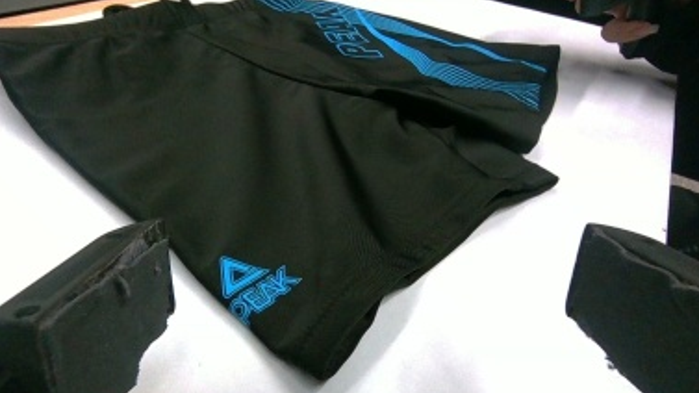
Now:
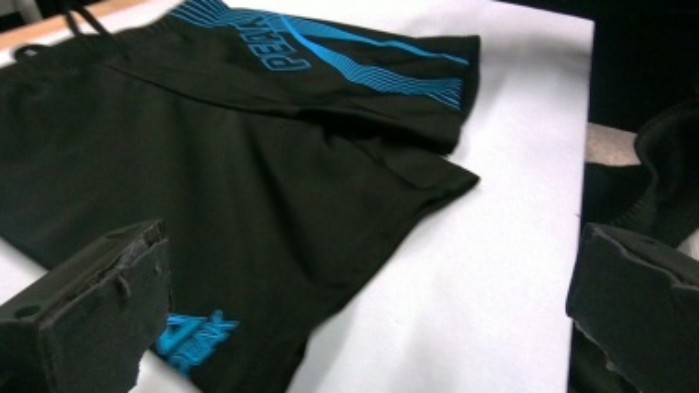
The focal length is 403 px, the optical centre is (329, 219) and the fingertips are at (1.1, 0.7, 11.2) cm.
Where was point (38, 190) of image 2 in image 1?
[114, 132]
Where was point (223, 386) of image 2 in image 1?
[284, 337]
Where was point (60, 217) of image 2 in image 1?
[132, 158]
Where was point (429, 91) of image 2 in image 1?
[506, 90]
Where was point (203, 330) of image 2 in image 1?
[265, 281]
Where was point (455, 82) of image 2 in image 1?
[533, 86]
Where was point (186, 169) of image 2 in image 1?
[258, 132]
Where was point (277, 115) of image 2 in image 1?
[351, 93]
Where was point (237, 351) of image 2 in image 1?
[303, 305]
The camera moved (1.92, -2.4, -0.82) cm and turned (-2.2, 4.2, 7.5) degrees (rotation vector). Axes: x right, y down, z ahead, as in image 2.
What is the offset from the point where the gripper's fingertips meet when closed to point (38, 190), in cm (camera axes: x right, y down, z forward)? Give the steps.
Same point in image 1: (114, 132)
Lens distortion: small
Corrected for the turn = (114, 132) rotated by (2.2, -4.2, -7.5) degrees = (61, 144)
Parallax in y = 144 − 190 = -46 px
Pixels from centre = 144 − 219 = -75 px
Depth = (focal length × move down − pixels from centre × move ahead) / parallax = (403 × (-2.4) − (-75) × (-0.82)) / (-46) = (-967.2 − 61.5) / (-46) = -1028.7 / (-46) = 22.4 cm
Right of the camera ≈ -16.4 cm
Down from the camera ≈ -1.7 cm
From the fingertips = (right, down, depth) − fingertips = (-16.4, -1.7, 22.4) − (1.1, 0.7, 11.2) = (-17.5, -2.4, 11.2) cm
If I closed now, would that point be between the fingertips? no
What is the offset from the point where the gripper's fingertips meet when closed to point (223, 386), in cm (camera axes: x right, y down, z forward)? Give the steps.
Same point in image 1: (284, 337)
Lens distortion: small
Corrected for the turn = (284, 337) rotated by (2.2, -4.2, -7.5) degrees = (269, 328)
Parallax in y = 328 − 386 = -58 px
Pixels from centre = 328 − 219 = 109 px
Depth = (focal length × move down − pixels from centre × move ahead) / parallax = (403 × (-2.4) − 109 × (-0.82)) / (-58) = (-967.2 − (-89.38)) / (-58) = -877.82 / (-58) = 15.1 cm
Right of the camera = (x − centre x) × depth / focal length = (223 − 329) × 15.1 / 403 = -4.0 cm
Down from the camera = (y − centre y) × depth / focal length = (386 − 219) × 15.1 / 403 = 6.3 cm
From the fingertips = (right, down, depth) − fingertips = (-4.0, 6.3, 15.1) − (1.1, 0.7, 11.2) = (-5.1, 5.6, 3.9) cm
If I closed now, would that point be between the fingertips? no
